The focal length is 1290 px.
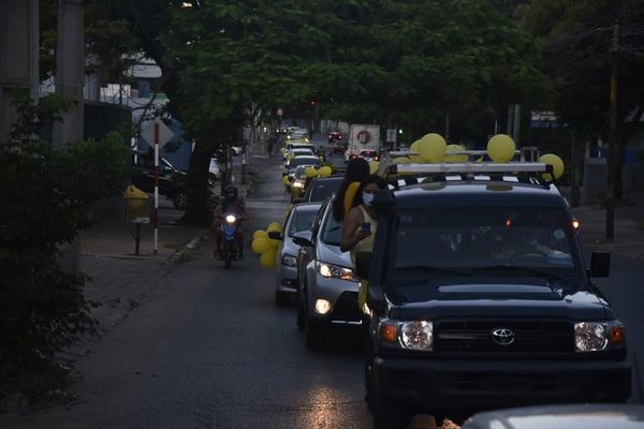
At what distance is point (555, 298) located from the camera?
8.69 meters

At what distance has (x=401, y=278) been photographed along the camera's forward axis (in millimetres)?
9359

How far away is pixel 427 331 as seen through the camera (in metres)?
8.46

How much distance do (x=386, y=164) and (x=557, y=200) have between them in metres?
2.27

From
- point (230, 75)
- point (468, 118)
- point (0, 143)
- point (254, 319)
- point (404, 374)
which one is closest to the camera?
point (404, 374)

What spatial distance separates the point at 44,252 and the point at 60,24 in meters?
8.48

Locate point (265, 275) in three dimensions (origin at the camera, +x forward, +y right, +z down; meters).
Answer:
(24.28, -1.06, 1.14)

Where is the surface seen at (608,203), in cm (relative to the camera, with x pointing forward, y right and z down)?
(3656, 813, -32)

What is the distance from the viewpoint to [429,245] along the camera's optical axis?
31.4ft

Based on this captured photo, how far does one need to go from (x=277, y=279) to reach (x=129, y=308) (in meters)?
2.15

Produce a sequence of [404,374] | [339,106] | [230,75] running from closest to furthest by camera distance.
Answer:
1. [404,374]
2. [230,75]
3. [339,106]

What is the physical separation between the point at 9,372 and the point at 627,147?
54220mm

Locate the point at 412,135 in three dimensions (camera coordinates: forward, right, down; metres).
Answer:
(75.38, 5.31, -4.62)

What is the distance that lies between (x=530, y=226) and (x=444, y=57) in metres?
23.5

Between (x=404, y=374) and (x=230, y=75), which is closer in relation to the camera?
(x=404, y=374)

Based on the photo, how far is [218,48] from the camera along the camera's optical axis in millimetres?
31797

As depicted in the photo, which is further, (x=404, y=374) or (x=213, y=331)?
(x=213, y=331)

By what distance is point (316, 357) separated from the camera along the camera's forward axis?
13570 millimetres

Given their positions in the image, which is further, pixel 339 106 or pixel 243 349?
pixel 339 106

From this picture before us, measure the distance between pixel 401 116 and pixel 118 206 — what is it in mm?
8907

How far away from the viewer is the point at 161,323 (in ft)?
55.1

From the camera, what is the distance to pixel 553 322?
8.46m

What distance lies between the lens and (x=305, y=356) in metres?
13.7
